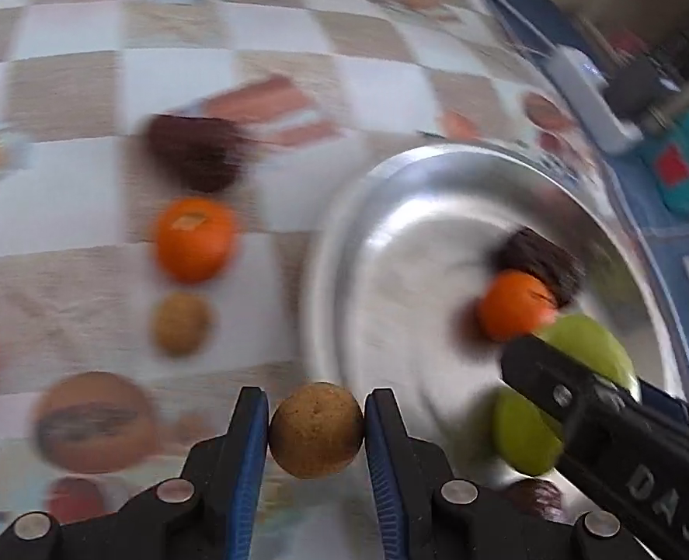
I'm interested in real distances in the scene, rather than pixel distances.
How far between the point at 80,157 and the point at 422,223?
6.99 inches

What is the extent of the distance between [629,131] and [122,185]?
1.383ft

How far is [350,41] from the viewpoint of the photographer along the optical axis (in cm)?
29.3

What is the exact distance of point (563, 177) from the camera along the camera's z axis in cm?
32.6

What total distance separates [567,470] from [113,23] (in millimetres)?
304

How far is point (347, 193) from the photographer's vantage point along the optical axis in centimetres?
20.4

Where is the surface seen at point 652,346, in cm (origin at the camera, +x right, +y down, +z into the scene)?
(19.3, 4.1, 25.1)

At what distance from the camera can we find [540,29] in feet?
1.509

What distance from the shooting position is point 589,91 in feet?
1.260

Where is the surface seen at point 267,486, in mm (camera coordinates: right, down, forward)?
(-29, 80, 171)

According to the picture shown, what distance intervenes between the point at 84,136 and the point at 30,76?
0.189 feet

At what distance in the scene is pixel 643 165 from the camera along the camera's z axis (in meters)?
0.413

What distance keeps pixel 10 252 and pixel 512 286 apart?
23.0 centimetres

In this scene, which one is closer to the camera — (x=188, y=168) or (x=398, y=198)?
(x=188, y=168)

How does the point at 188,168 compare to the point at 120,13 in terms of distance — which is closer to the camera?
the point at 188,168

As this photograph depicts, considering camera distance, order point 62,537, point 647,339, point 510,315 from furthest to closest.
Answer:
point 647,339 → point 510,315 → point 62,537

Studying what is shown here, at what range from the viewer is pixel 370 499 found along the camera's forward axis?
183 mm

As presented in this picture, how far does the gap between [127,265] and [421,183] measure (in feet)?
0.492

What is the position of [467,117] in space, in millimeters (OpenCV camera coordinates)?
(85, -110, 305)

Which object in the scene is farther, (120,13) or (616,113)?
(616,113)

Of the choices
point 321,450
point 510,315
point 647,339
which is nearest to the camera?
point 321,450

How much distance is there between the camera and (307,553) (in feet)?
0.538

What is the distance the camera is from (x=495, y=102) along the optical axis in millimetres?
324
